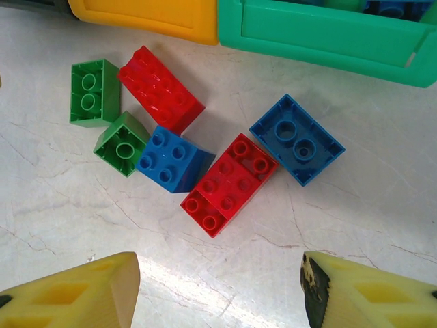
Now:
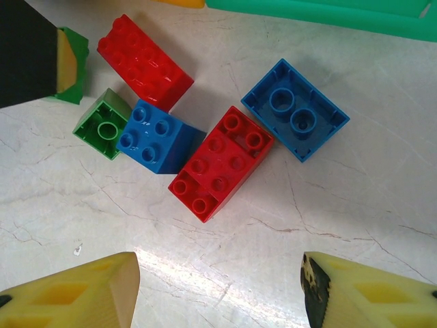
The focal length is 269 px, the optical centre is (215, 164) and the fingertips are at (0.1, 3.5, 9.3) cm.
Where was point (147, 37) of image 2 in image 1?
[165, 68]
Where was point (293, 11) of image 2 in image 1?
[297, 55]
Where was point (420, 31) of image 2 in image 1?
[405, 79]
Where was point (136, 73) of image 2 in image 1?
[154, 100]
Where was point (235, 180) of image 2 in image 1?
[242, 199]
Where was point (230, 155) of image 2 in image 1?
[238, 177]
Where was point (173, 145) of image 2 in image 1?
[188, 168]
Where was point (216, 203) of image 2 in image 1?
[224, 220]
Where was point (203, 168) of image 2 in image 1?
[213, 188]
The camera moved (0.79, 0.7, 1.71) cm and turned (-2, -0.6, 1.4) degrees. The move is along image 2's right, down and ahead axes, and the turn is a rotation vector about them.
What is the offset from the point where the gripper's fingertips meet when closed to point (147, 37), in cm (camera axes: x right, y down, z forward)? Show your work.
Same point in image 1: (165, 68)
Lens distortion: small
Corrected for the turn = (165, 68) rotated by (2, 0.6, -1.4) degrees = (165, 59)
Disparity in y = 59 - 37 = 22 px
Pixels from centre = 59 - 164 = -105 px
Depth = (focal length × move down - pixels from centre × move ahead) / disparity = (269 × 0.7 - (-105) × 1.71) / 22 = (188.3 - (-179.55)) / 22 = 367.85 / 22 = 16.7 cm
Right of the camera = (x - centre x) × depth / focal length = (147 - 215) × 16.7 / 269 = -4.2 cm
Down from the camera = (y - centre y) × depth / focal length = (37 - 164) × 16.7 / 269 = -7.9 cm
Offset = (right, down, depth) - fingertips = (-4.2, -7.9, 16.7) - (0.1, 3.5, 9.3) = (-4.3, -11.4, 7.4) cm
Would the fingertips close on that exact spot? no
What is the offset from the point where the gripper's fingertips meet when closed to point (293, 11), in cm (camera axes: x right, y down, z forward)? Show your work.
Same point in image 1: (297, 55)
Lens distortion: small
Corrected for the turn = (297, 55) rotated by (2, 0.6, -1.4) degrees = (298, 41)
Disparity in y = 41 - 11 = 30 px
Pixels from centre = 41 - 164 = -123 px
Depth = (focal length × move down - pixels from centre × move ahead) / disparity = (269 × 0.7 - (-123) × 1.71) / 30 = (188.3 - (-210.33)) / 30 = 398.63 / 30 = 13.3 cm
Right of the camera = (x - centre x) × depth / focal length = (293 - 215) × 13.3 / 269 = 3.9 cm
Down from the camera = (y - centre y) × depth / focal length = (11 - 164) × 13.3 / 269 = -7.6 cm
Offset = (right, down, depth) - fingertips = (3.9, -7.6, 13.3) - (0.1, 3.5, 9.3) = (3.8, -11.1, 4.0) cm
Would the fingertips close on that exact spot? no
